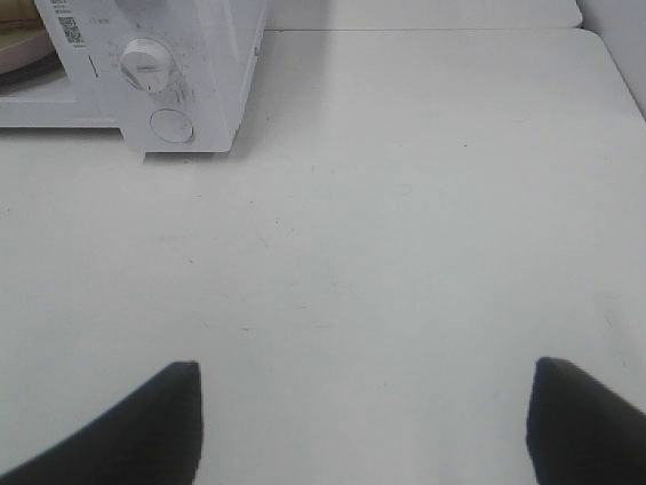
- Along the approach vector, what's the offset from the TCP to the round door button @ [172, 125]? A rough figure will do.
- 40cm.
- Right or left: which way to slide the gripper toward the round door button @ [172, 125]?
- Left.
